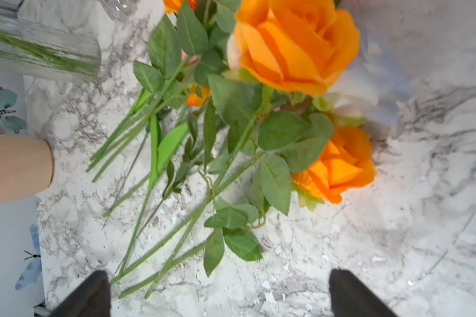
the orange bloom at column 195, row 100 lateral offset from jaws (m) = 0.021 to the left
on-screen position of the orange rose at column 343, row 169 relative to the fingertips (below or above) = above
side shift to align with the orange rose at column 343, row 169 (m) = 0.088 to the right
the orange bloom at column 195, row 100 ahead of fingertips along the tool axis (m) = 0.220
